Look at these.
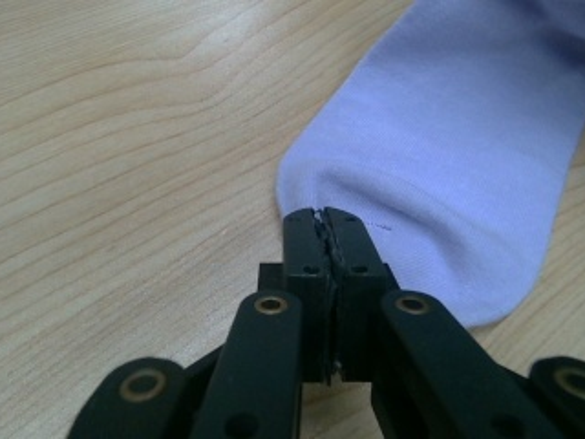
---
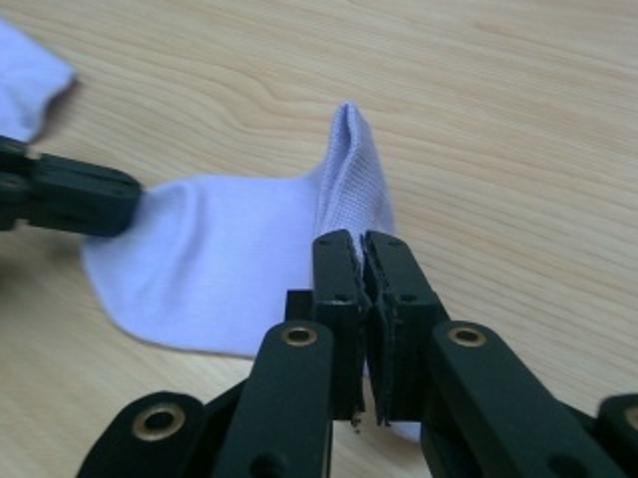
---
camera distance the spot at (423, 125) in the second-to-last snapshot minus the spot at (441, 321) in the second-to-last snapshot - 6.5 centimetres
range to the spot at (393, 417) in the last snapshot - 7.8 centimetres
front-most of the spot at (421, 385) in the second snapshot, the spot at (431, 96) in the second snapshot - The spot at (421, 385) in the second snapshot
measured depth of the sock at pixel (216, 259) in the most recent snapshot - 17.4 centimetres
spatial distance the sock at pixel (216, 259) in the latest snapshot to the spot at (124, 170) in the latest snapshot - 8.1 centimetres
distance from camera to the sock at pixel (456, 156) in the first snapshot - 12.3 centimetres
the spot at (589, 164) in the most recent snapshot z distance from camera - 18.6 centimetres
